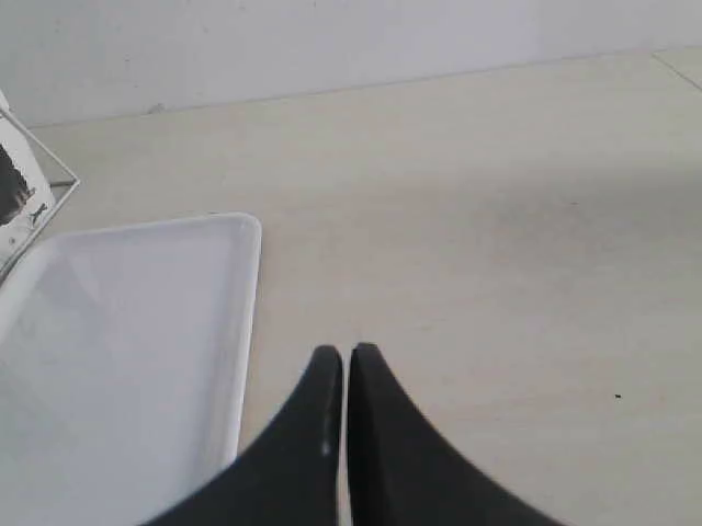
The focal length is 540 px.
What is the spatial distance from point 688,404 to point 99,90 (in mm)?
649

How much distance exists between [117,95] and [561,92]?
505mm

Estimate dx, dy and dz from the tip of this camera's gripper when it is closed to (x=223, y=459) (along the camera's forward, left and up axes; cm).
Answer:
(16.2, 6.5, -8.2)

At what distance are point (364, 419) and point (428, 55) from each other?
0.60m

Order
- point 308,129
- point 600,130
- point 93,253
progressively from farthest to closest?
point 308,129
point 600,130
point 93,253

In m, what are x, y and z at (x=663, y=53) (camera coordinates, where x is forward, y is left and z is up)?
(0.627, -0.361, 0.215)

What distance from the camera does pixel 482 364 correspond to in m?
0.31

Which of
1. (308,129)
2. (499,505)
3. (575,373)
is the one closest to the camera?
(499,505)

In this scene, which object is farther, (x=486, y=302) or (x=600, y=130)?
(x=600, y=130)

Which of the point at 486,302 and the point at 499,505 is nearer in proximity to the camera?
the point at 499,505

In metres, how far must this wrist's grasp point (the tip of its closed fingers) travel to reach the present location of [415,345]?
0.21

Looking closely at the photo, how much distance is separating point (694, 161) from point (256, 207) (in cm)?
36.4

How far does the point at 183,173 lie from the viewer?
0.53m

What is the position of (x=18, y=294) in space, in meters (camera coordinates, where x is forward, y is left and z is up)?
(0.404, 0.245, -0.040)

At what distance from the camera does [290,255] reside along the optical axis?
0.41m

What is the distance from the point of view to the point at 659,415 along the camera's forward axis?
27.2 centimetres

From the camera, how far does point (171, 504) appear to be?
26.6 centimetres

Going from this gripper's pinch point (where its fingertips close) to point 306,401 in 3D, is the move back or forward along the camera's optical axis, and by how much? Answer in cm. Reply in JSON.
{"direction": "back", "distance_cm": 3.0}

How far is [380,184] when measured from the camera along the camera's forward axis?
0.48 m

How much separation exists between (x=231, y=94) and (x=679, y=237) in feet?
1.61

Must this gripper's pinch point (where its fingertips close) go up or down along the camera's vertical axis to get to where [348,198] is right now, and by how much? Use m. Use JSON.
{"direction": "up", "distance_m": 0.067}

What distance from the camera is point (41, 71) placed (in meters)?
0.63

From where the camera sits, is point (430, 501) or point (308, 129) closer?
point (430, 501)

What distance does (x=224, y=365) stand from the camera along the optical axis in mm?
331

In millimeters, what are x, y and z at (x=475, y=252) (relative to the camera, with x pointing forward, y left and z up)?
(387, -91, -9)

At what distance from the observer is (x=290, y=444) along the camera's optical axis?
7.8 centimetres
